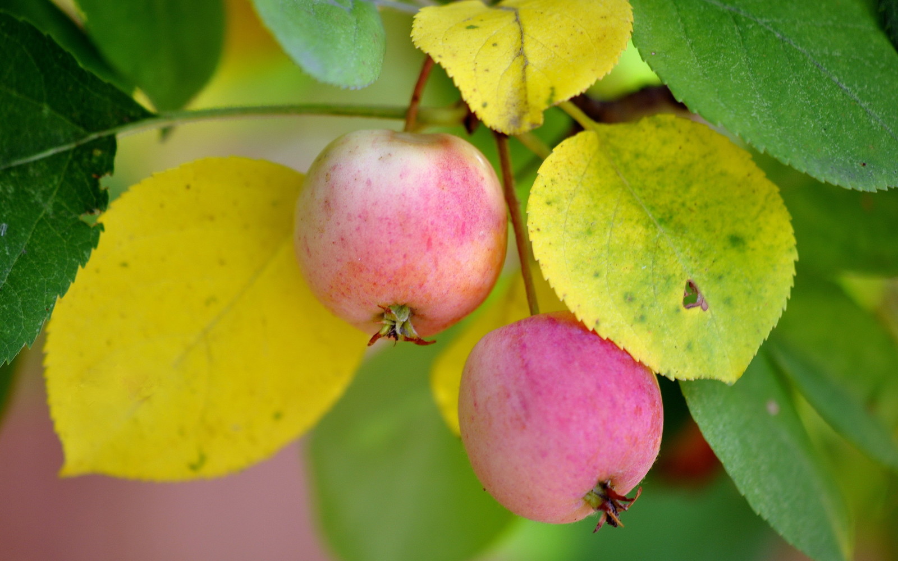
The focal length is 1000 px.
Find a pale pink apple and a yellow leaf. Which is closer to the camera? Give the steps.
Pale pink apple: at (558, 420), depth ≈ 16.5 cm
Yellow leaf: at (194, 330), depth ≈ 20.7 cm
Compare the depths: 16.5 < 20.7
Closer to the camera: pale pink apple
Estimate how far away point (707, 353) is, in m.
0.17
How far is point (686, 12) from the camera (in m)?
0.18
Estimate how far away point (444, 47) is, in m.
0.17
